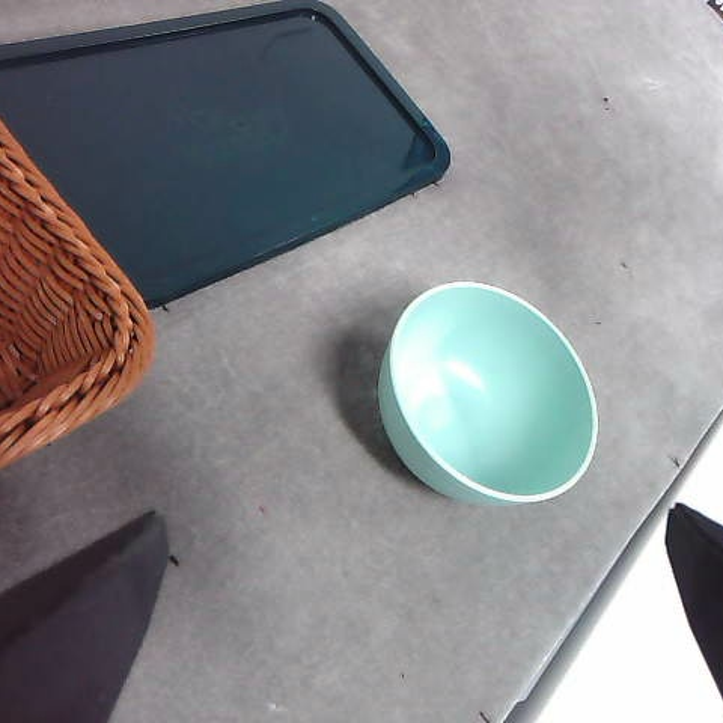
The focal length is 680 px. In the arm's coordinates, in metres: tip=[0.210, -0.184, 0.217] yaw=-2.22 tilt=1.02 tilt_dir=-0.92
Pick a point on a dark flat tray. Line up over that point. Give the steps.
Dark flat tray: at (198, 142)
Spot straight below the gripper: (225, 697)
Error right in the image ≈ -0.064 m
Error up in the image ≈ 0.279 m
Image right, in the arm's axes = (cos(yaw), sin(yaw)) = (cos(-2.22), sin(-2.22)) = (-0.605, -0.797)
Image up, in the arm's axes = (-sin(yaw), cos(yaw)) = (0.797, -0.605)
Move = error right * image right + error up * image up = -0.064 * (-0.605, -0.797) + 0.279 * (0.797, -0.605) = (0.261, -0.118) m
Goal = tip + move = (0.210, -0.184) + (0.261, -0.118) = (0.471, -0.302) m
Distance to move = sqrt(0.261^2 + (-0.118)^2) = 0.286 m
Lined up to begin with (within 0.02 m)? 0.286 >= 0.02, so no
